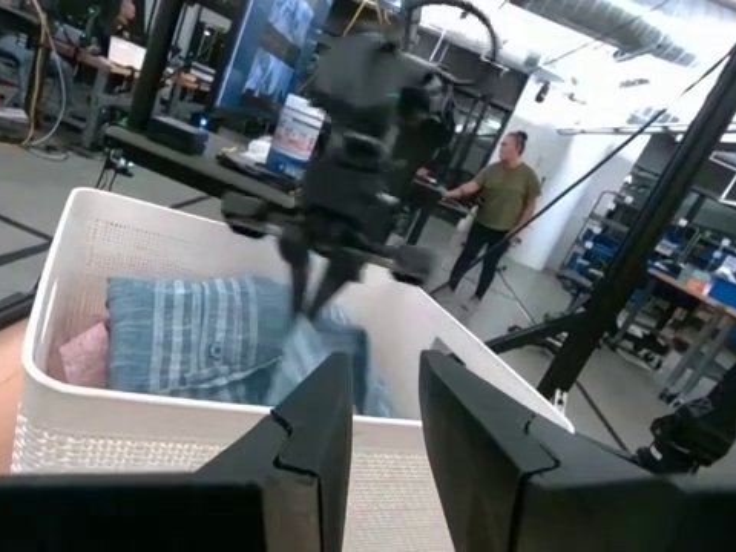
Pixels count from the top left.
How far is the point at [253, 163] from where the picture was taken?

Approx. 1257 millimeters

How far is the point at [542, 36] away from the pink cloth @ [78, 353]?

Approx. 6242 millimeters

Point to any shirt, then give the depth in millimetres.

[193, 345], 401 millimeters

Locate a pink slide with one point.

Pink slide not found

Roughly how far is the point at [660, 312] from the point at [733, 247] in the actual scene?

Approx. 1024 millimeters

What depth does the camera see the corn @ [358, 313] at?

Can't see any corn

